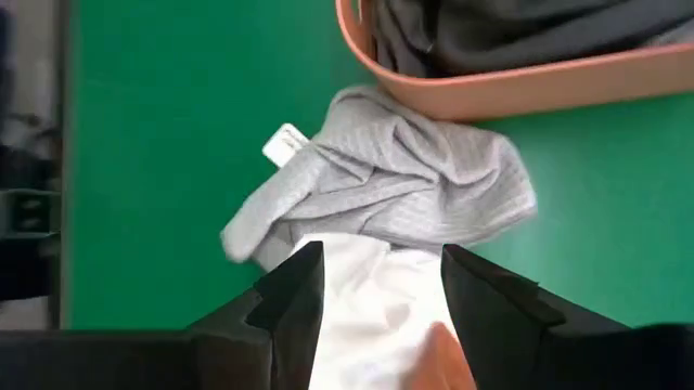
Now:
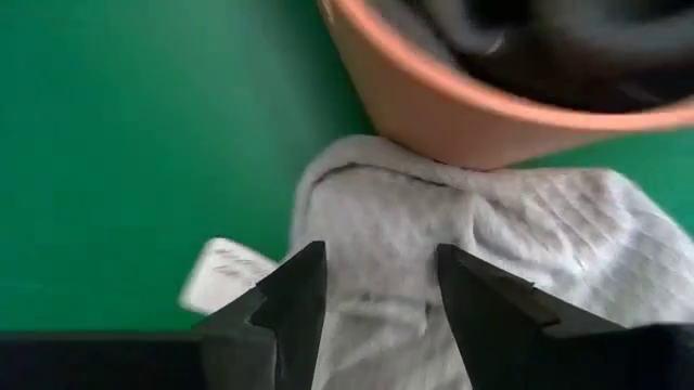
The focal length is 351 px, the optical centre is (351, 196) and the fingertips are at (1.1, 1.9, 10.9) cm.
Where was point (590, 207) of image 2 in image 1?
[478, 151]
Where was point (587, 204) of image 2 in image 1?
[478, 149]
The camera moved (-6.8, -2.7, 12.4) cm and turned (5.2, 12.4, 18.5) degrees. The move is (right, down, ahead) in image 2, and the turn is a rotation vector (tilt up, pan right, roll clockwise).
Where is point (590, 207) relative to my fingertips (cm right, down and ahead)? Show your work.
Same point in image 1: (478, 151)
Lens distortion: small
With the camera's turn undone = (478, 151) rotated by (-5.2, -12.4, -18.5) degrees = (383, 160)
Disparity in x = 383 - 590 = -207 px
Pixels from centre = 383 - 351 = 32 px
Depth = (focal length * move right - pixels from centre * move ahead) / disparity = (351 * (-6.8) - 32 * 12.4) / (-207) = (-2386.8 - 396.8) / (-207) = -2783.6 / (-207) = 13.4 cm
Right of the camera = (x - centre x) * depth / focal length = (590 - 351) * 13.4 / 351 = 9.1 cm
Down from the camera = (y - centre y) * depth / focal length = (207 - 196) * 13.4 / 351 = 0.4 cm
From the fingertips = (right, down, depth) - fingertips = (9.1, 0.4, 13.4) - (1.1, 1.9, 10.9) = (8.0, -1.5, 2.5) cm
Would closing now pinch that exact spot? no
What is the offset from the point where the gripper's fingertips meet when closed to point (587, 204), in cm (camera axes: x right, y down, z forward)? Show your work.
Same point in image 1: (478, 149)
Lens distortion: small
With the camera's turn undone = (478, 149) rotated by (-5.2, -12.4, -18.5) degrees = (382, 158)
Disparity in x = 382 - 587 = -205 px
Pixels from centre = 382 - 351 = 31 px
Depth = (focal length * move right - pixels from centre * move ahead) / disparity = (351 * (-6.8) - 31 * 12.4) / (-205) = (-2386.8 - 384.4) / (-205) = -2771.2 / (-205) = 13.5 cm
Right of the camera = (x - centre x) * depth / focal length = (587 - 351) * 13.5 / 351 = 9.1 cm
Down from the camera = (y - centre y) * depth / focal length = (204 - 196) * 13.5 / 351 = 0.3 cm
From the fingertips = (right, down, depth) - fingertips = (9.1, 0.3, 13.5) - (1.1, 1.9, 10.9) = (8.0, -1.6, 2.6) cm
Would closing now pinch that exact spot? no
